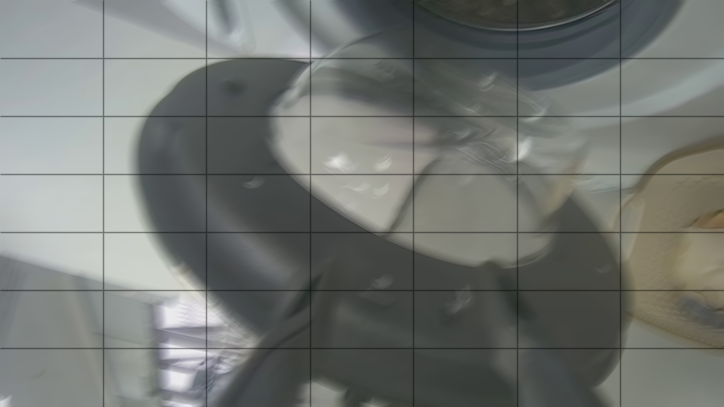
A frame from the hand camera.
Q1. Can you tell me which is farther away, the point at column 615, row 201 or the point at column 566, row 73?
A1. The point at column 615, row 201.

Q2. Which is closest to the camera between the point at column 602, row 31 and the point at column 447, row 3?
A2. The point at column 602, row 31.

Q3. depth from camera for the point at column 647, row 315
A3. 15.8 inches.

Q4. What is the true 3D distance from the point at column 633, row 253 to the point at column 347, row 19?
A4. 19.3 inches.

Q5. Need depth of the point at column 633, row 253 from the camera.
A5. 18.3 inches.

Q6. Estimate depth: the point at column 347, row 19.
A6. 18.1 inches.

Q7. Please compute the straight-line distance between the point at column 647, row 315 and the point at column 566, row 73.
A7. 12.3 inches.

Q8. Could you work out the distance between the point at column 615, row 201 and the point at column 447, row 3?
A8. 18.9 inches.

